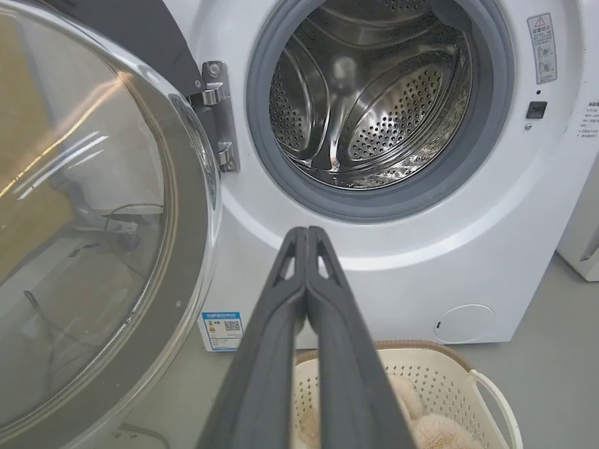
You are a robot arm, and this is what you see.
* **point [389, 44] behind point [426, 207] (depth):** 0.150 metres.
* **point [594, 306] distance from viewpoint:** 0.720 metres.
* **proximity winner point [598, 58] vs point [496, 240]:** Point [598, 58].
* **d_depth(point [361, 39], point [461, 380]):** 0.191 metres.
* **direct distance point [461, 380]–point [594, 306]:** 0.528 metres.
